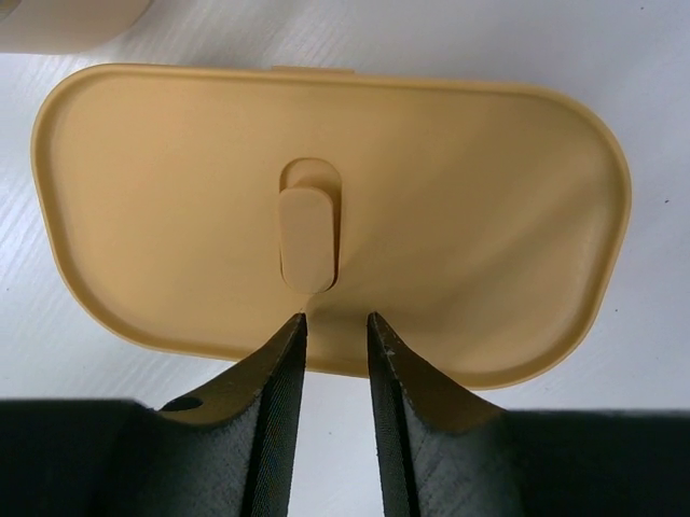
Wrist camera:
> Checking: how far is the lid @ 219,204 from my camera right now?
about 13.6 centimetres
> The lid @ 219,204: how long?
about 18.5 centimetres
